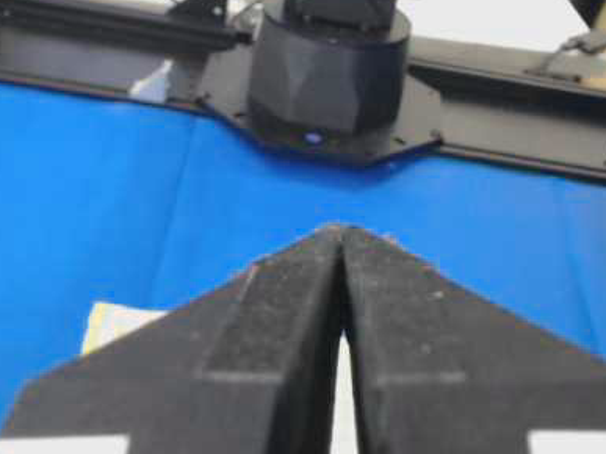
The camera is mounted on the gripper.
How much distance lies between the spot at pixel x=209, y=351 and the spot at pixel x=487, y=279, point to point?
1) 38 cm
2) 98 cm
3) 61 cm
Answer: 3
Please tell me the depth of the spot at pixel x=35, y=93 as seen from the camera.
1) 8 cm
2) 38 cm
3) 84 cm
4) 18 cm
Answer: 3
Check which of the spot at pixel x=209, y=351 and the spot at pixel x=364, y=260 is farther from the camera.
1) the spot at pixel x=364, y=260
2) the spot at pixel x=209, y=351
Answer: 1
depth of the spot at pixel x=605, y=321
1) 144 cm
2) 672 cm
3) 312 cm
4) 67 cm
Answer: 4
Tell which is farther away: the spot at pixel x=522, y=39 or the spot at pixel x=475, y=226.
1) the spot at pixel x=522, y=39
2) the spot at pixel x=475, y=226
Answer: 1
